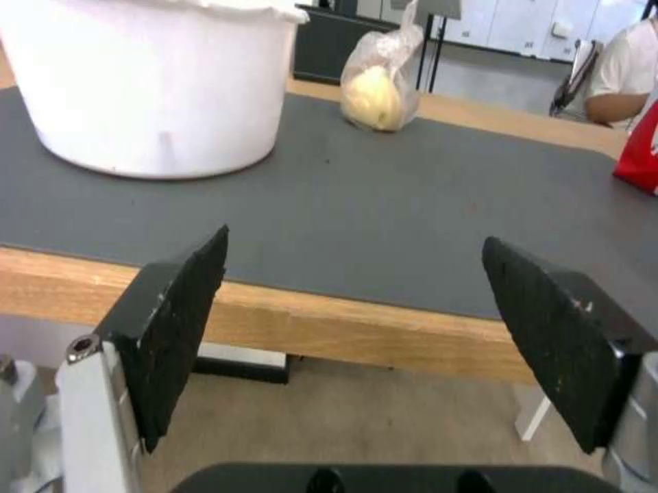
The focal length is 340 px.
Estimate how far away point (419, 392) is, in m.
1.167
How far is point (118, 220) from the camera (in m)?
0.214
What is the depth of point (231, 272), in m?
0.196
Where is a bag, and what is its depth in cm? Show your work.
Location: (380, 98)
Edge pixels: (347, 62), (412, 66)
Size in pixels = sqrt((412 - 347)^2 + (66 - 62)^2) = 65 px
Physical size: about 8.3 cm
Depth = focal length * physical size / size in pixels = 340 * 8.3 / 65 = 43.4 cm
